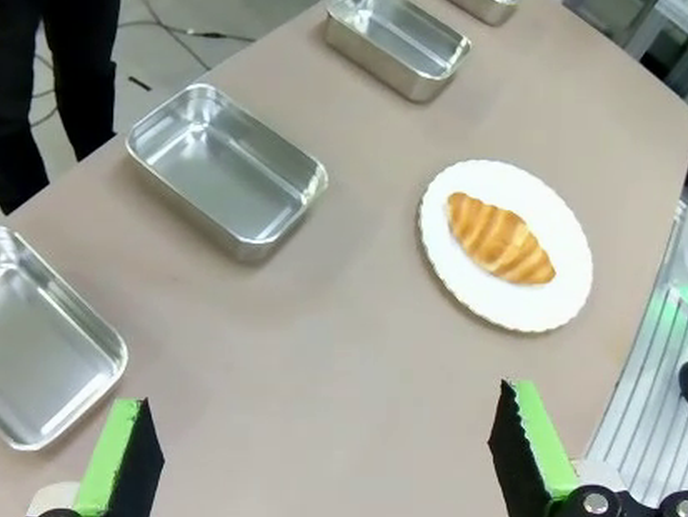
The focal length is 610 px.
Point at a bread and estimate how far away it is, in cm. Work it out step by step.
Pixel: (498, 240)
Opposite edges: (451, 194), (541, 284)
Size in pixels = √((541 - 451)² + (284 - 194)²) = 127 px
Actual size ≈ 14.1 cm
Distance = focal length · actual size / size in pixels = 610 · 14.1 / 127 = 67.7 cm
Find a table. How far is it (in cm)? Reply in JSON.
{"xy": [299, 389], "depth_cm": 53.6}
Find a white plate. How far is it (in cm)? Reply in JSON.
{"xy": [555, 312], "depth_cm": 61.3}
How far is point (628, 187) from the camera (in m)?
0.765
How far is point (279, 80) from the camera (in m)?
0.727
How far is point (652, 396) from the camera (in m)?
0.774
